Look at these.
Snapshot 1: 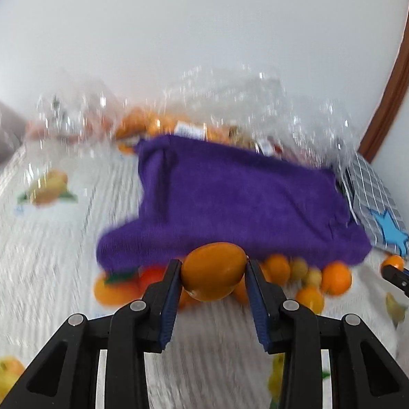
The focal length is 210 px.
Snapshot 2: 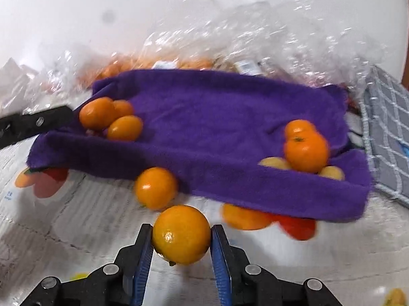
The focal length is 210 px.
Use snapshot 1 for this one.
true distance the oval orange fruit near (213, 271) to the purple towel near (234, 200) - 8 inches
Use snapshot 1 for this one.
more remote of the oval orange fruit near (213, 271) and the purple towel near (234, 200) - the purple towel
